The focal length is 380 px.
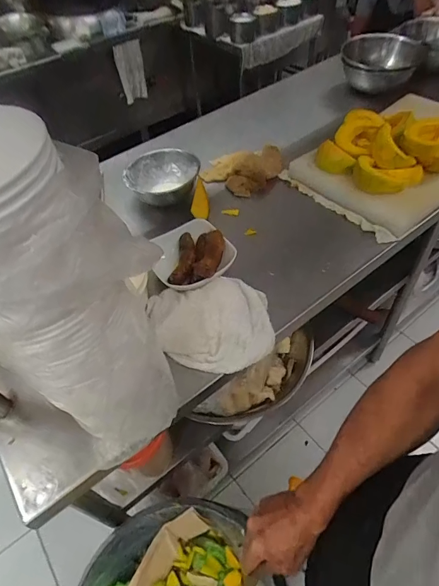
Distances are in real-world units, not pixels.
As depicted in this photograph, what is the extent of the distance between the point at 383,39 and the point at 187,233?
2.821ft

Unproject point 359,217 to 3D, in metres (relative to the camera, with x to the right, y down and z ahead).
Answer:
(0.282, -0.152, 0.766)

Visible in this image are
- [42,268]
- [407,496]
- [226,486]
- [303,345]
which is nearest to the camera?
[42,268]

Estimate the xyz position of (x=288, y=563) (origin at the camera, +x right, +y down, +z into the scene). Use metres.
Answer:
(0.088, 0.345, 0.485)

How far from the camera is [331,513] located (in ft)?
1.57

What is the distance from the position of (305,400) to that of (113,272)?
1129mm

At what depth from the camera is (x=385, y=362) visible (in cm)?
146.5

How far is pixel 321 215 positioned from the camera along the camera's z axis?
0.79 metres

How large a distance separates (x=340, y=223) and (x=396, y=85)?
58.0 cm

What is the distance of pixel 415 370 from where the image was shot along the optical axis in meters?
0.41

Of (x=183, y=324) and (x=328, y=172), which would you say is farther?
(x=328, y=172)

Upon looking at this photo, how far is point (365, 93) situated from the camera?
1079mm

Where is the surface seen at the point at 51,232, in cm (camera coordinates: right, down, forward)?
(-12.1, -4.3, 27.3)

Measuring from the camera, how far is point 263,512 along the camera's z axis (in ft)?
1.72

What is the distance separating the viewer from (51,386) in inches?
15.92

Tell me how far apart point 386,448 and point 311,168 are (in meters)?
0.61

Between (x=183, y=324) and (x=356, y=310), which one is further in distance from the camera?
(x=356, y=310)

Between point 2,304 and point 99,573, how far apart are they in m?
0.67

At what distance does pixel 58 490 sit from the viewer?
1.649 ft

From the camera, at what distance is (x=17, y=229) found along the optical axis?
0.26m

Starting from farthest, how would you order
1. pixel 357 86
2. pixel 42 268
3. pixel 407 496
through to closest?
pixel 357 86
pixel 407 496
pixel 42 268

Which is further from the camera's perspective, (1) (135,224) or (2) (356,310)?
(2) (356,310)

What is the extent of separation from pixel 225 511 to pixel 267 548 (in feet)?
0.94
